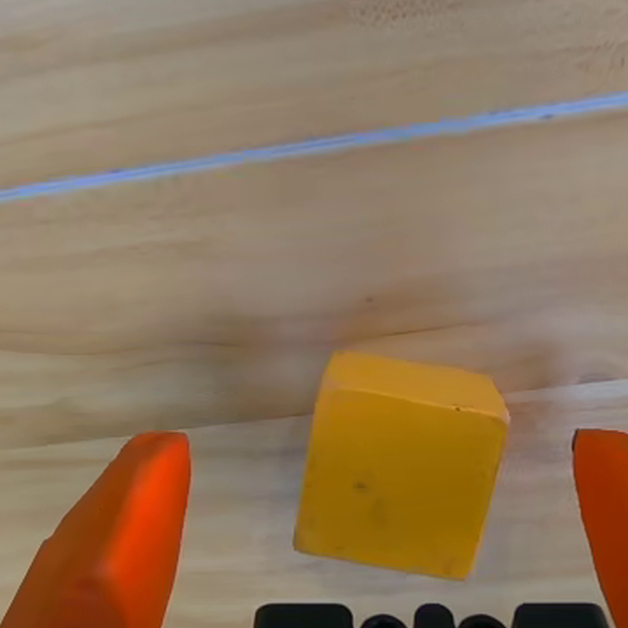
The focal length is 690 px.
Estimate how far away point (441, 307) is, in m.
0.17
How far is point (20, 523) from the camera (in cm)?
19.6
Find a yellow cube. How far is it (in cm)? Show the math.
Position in the image: (403, 460)
Edges: (309, 448), (495, 481)
Size in the image = √((495 − 309)² + (481 − 448)²) = 189 px
Physical size ≈ 4.0 cm
Distance from the camera = focal length × physical size / size in the image = 690 × 4.0 / 189 = 14.6 cm
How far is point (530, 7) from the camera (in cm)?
15.3
